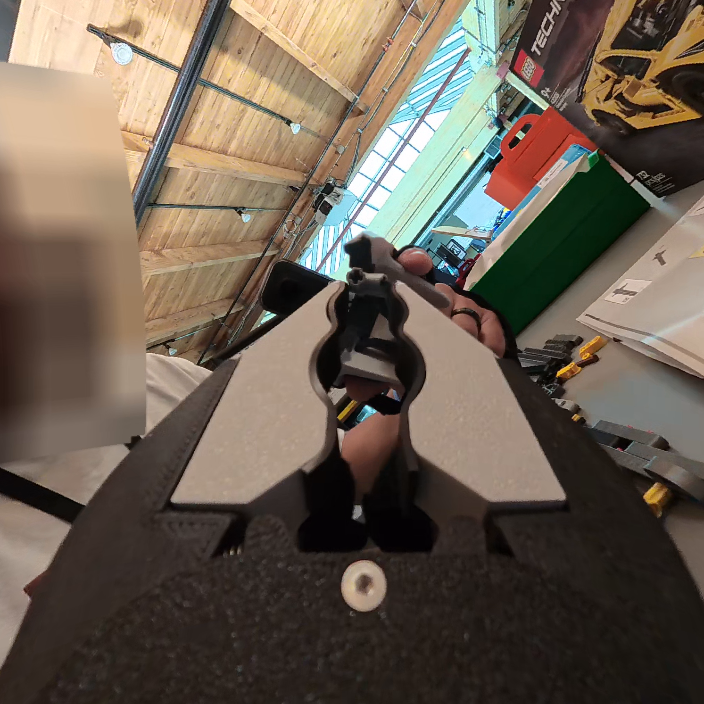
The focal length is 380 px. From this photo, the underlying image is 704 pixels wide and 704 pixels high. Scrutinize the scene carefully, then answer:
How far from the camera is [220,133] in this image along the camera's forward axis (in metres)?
3.68

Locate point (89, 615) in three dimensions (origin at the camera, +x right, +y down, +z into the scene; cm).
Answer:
(-3.4, 3.4, 5.6)

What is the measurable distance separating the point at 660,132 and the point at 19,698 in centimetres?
55.5

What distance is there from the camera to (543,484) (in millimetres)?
66

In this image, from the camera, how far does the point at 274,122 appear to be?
413.6 cm

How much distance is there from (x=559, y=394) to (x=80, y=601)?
1.115ft

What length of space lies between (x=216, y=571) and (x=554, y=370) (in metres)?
0.36

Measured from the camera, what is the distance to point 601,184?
0.47 metres

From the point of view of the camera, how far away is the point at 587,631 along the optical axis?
0.05m

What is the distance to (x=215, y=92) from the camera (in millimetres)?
3260

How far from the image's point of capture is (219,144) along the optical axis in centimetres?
376.3

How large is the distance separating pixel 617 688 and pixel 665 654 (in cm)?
1.1

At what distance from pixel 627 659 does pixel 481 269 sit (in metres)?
0.57

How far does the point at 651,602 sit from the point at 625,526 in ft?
0.04

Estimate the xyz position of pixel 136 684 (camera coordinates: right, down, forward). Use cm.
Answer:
(-2.3, 3.6, 4.6)

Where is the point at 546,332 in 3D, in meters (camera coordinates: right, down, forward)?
(0.250, -0.030, 0.470)

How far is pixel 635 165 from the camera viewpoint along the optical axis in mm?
430

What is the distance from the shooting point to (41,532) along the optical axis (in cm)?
32.1
